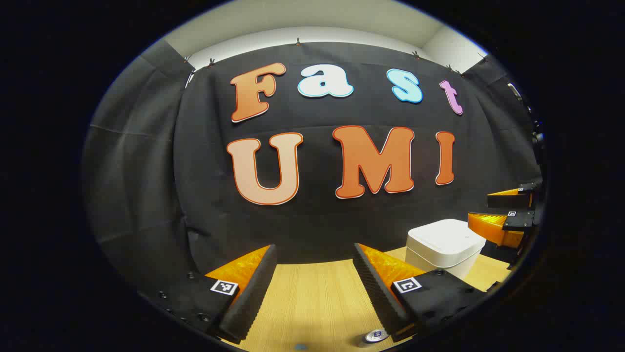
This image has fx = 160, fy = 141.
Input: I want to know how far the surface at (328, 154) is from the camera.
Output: ~62.8 centimeters.
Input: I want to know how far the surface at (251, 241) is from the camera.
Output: ~66.6 centimeters.
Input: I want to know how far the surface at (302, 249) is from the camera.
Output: ~66.8 centimeters.
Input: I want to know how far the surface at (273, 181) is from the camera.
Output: ~64.1 centimeters.
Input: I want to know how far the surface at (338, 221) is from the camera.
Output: ~66.3 centimeters.
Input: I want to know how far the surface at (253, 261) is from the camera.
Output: ~11.0 centimeters.
